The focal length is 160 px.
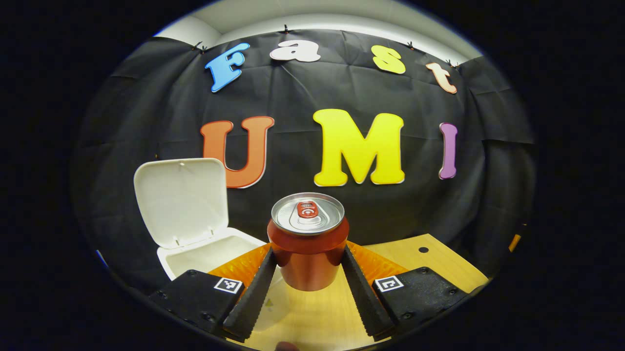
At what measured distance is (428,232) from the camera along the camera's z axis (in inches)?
23.28

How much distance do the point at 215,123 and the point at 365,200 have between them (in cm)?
65.0

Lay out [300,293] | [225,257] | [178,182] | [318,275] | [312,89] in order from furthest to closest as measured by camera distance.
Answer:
[312,89] > [300,293] > [225,257] > [178,182] > [318,275]

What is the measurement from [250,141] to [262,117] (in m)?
0.10

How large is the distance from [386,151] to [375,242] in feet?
1.38

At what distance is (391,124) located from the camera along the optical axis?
47.9 centimetres

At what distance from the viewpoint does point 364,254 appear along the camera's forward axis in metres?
0.11

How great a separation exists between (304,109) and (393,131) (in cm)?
32.7

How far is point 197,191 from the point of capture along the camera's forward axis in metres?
0.23

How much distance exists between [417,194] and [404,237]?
25.2cm

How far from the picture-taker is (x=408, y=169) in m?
0.49

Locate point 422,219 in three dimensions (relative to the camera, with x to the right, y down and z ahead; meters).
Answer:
(0.500, 0.207, 0.554)

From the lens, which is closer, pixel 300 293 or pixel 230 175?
pixel 300 293

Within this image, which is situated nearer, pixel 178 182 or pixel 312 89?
pixel 178 182

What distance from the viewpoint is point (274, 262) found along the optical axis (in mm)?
117

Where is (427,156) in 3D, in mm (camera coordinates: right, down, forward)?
(455, -103, 486)

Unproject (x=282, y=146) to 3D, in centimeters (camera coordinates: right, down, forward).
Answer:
(-9.5, -12.5, 49.7)

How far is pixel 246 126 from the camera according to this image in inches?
19.28

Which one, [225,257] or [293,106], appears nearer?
[225,257]

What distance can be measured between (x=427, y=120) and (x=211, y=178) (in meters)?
0.75

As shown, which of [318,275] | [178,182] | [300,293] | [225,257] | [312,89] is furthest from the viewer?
[312,89]

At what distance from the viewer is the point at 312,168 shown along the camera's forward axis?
504 millimetres

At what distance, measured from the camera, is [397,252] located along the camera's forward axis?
52.4 centimetres
